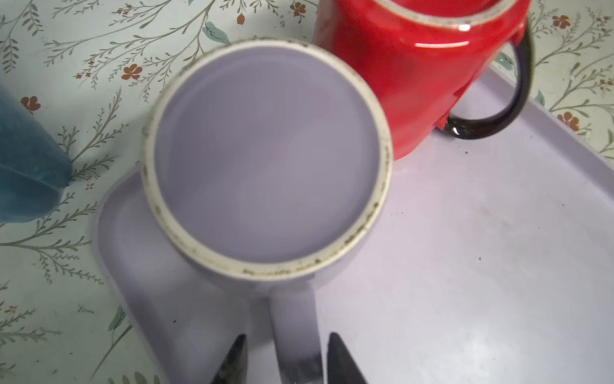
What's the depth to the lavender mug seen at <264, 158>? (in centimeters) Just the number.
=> 7.9
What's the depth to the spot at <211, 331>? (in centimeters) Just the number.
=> 13.2
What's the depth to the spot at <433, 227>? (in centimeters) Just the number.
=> 16.2
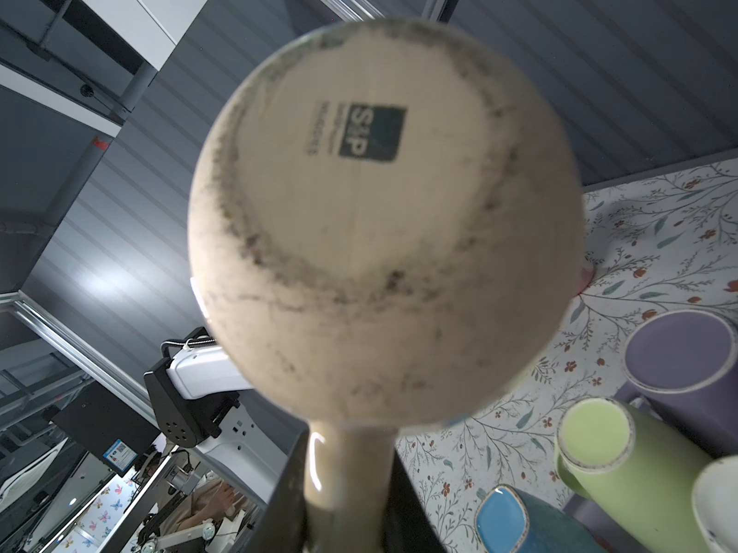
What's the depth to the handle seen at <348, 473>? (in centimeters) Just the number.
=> 6.4
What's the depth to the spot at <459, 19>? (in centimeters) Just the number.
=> 57.8
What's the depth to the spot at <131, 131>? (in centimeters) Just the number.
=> 69.1
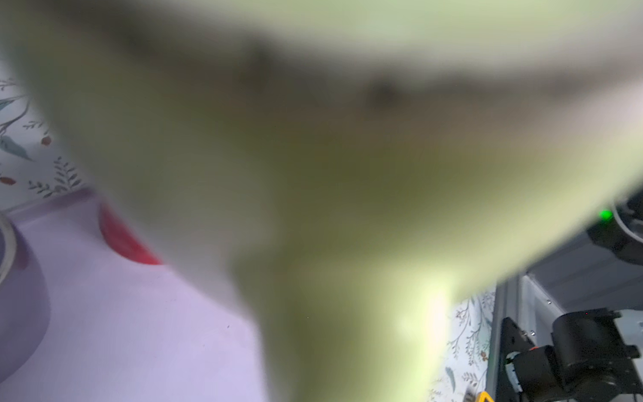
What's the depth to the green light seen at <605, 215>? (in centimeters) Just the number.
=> 23.8
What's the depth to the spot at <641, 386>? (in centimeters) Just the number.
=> 30.1
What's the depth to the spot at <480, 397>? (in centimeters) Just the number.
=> 34.3
